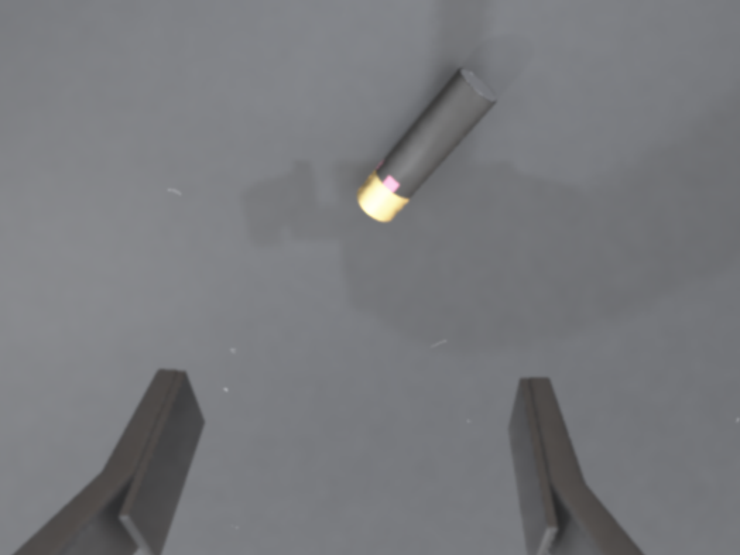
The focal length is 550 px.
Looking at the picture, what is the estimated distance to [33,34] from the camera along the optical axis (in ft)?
0.647

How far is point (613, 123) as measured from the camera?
0.211 m

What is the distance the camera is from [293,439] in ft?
1.200

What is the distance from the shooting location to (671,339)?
0.293 metres

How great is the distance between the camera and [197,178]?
235 millimetres

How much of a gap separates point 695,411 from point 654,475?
75 millimetres

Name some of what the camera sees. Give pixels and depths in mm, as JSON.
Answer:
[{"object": "battery", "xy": [425, 144], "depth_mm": 201}]

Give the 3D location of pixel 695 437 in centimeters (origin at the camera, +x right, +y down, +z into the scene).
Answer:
(21.1, 10.3, 35.3)

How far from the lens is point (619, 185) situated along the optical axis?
230 mm

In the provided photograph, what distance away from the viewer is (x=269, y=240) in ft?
0.840

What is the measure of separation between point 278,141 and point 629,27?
13.7cm

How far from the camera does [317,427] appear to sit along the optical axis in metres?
0.356

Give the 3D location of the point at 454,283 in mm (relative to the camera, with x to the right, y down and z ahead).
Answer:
(42, 3, 270)
